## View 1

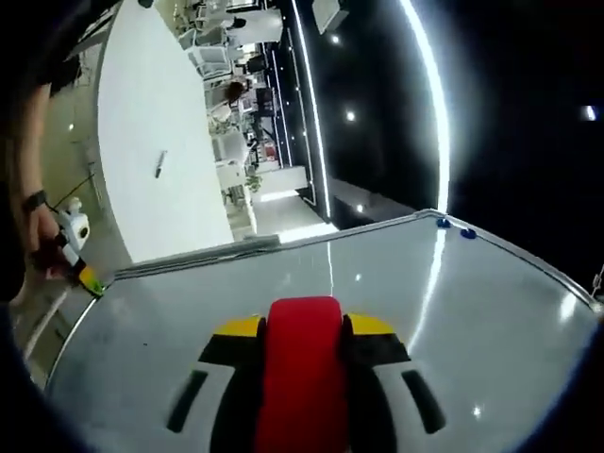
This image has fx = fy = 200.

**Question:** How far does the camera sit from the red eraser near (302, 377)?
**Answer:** Somewhere near 0.07m.

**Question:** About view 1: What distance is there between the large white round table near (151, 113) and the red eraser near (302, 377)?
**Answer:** 0.71m or so.

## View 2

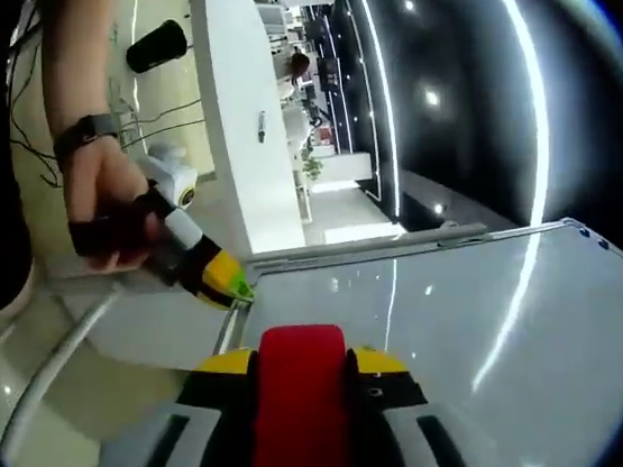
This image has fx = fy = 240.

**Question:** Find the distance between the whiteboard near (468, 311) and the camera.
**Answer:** It's roughly 0.14m from the lens.

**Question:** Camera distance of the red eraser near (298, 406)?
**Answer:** Somewhere near 0.08m.

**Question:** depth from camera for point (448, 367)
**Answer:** That's 0.10m.

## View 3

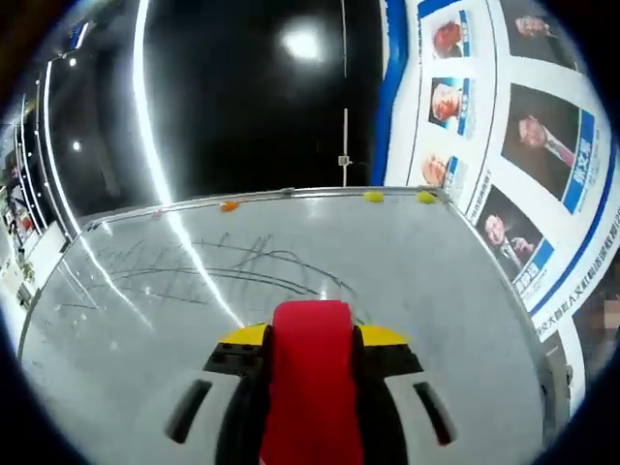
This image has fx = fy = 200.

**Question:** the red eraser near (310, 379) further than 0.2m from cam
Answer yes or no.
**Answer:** No.

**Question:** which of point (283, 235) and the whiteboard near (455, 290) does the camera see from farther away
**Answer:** Point (283, 235) is the more distant one.

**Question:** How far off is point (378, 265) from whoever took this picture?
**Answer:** Point (378, 265) sits about 0.17m away.

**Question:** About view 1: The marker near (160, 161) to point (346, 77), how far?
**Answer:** ~3.23m

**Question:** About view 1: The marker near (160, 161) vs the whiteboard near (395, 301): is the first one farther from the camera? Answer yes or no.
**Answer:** Yes.

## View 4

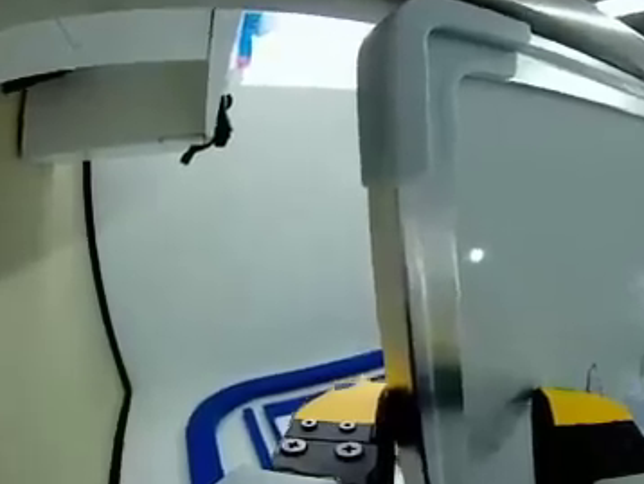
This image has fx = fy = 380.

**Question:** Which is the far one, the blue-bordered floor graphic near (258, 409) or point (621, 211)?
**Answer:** My answer is the blue-bordered floor graphic near (258, 409).

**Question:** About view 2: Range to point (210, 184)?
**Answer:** It's roughly 0.29m from the lens.

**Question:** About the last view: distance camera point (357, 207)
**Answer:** It's roughly 1.55m from the lens.

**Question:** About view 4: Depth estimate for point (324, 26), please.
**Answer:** Approximately 1.37m.

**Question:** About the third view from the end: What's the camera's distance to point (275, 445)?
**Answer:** The camera is 0.06m from point (275, 445).

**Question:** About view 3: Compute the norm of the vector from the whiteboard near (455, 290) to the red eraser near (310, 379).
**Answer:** Best guess: 0.14m.

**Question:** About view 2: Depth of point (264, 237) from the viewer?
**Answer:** About 0.43m from the camera.

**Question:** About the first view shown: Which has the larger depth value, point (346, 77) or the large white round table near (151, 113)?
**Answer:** Point (346, 77), I'd say.

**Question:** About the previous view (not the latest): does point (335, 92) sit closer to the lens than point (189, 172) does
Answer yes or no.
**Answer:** Yes.

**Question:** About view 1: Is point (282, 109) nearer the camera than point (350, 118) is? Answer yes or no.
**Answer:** No.

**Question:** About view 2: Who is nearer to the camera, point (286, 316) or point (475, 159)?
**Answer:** Point (286, 316) is nearer.

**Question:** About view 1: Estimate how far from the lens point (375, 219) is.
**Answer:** Estimated at 2.99m.

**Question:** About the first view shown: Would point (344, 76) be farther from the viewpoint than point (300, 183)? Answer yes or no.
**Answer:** No.

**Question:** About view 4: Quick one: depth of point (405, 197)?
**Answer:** I'd estimate 0.09m.

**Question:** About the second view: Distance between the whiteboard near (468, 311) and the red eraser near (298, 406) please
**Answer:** Somewhere around 0.14m.

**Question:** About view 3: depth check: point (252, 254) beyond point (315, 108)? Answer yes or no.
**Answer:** No.

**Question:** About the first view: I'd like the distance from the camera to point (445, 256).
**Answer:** The camera is 0.18m from point (445, 256).

